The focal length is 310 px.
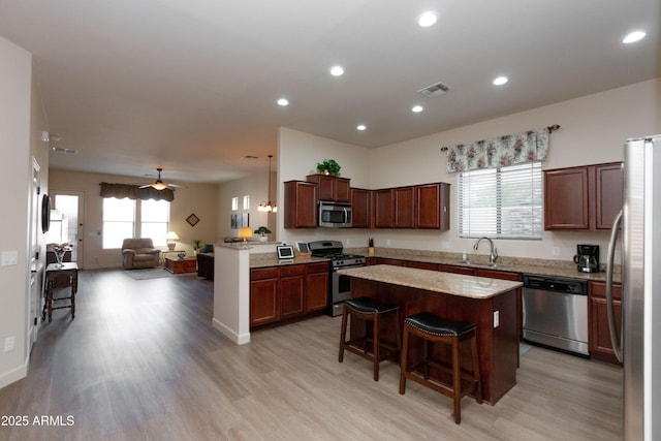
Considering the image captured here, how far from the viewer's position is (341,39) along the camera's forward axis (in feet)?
8.68

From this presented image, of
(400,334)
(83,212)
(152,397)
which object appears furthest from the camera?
(83,212)

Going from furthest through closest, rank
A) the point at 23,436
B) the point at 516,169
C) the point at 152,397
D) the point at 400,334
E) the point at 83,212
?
the point at 83,212 → the point at 516,169 → the point at 400,334 → the point at 152,397 → the point at 23,436

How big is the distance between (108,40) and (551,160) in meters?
4.99

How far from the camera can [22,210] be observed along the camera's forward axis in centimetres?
284

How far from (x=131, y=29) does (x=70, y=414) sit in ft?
9.85

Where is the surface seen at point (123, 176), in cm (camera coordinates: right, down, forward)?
(-662, -142, 998)

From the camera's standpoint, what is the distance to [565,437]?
2.07 m

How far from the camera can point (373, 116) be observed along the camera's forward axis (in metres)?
4.47

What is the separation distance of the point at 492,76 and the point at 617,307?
2622 mm

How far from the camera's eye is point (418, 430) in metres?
2.14

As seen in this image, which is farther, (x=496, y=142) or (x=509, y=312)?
(x=496, y=142)

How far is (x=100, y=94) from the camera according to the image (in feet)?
12.5

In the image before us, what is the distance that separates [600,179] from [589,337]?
1.69 meters

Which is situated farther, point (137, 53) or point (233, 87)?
point (233, 87)

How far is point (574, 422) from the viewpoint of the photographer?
7.29 feet

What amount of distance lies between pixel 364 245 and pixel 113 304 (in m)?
4.62

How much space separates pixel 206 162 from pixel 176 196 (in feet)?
12.7

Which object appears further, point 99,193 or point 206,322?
point 99,193

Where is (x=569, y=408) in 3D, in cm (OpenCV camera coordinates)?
(184, 145, 240)

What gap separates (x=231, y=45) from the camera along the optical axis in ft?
9.03

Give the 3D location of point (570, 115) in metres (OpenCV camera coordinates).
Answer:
(2.96, -1.30, 3.85)

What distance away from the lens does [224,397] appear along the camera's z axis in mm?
2549
